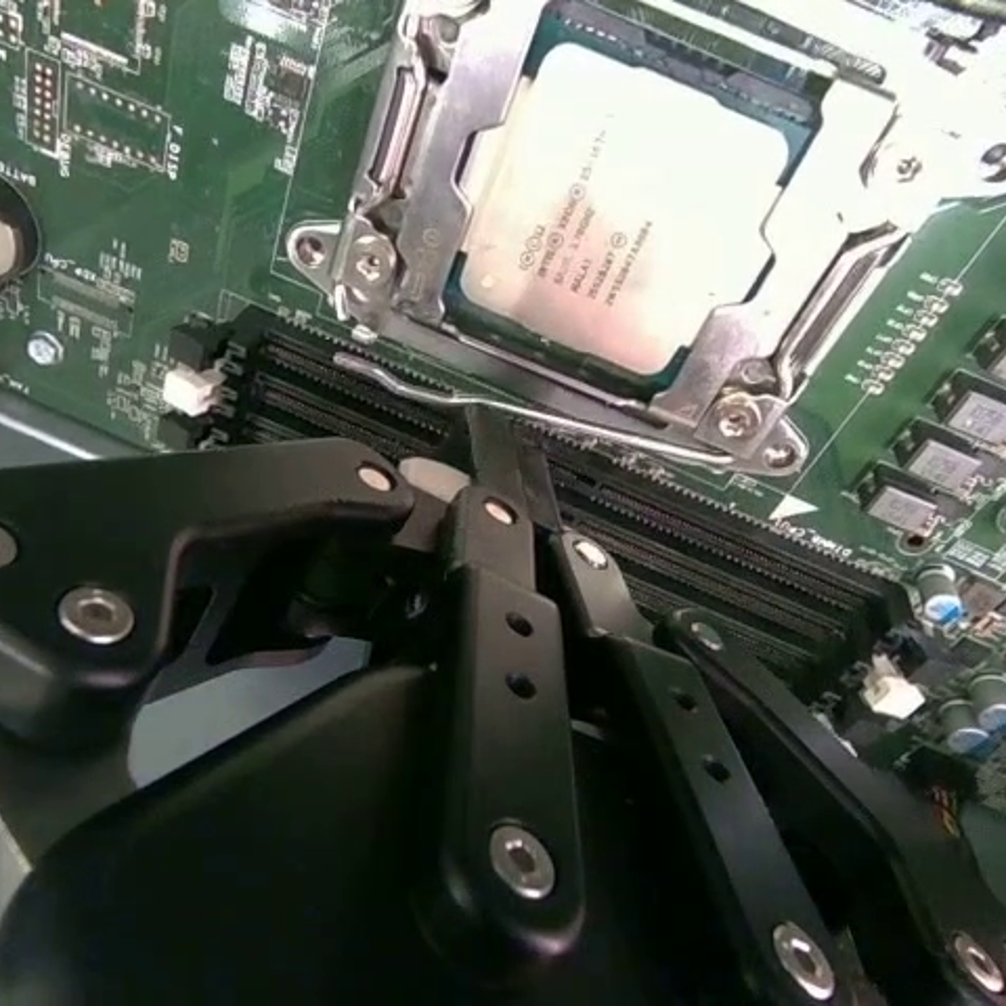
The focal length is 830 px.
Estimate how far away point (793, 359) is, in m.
0.140
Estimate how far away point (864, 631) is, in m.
0.162
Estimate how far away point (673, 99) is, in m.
0.118
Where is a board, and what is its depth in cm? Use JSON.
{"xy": [166, 135], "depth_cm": 14.8}
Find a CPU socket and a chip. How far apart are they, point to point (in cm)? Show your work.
CPU socket: at (627, 214), depth ≈ 12.9 cm
Chip: at (602, 246), depth ≈ 13.3 cm
Offset in the image plane ≈ 0.5 cm
Depth offset = 13.3 - 12.9 = 0.4 cm
Total distance = √(offset in the image plane² + depth offset²) = √(0.5² + 0.4²) = 0.6 cm
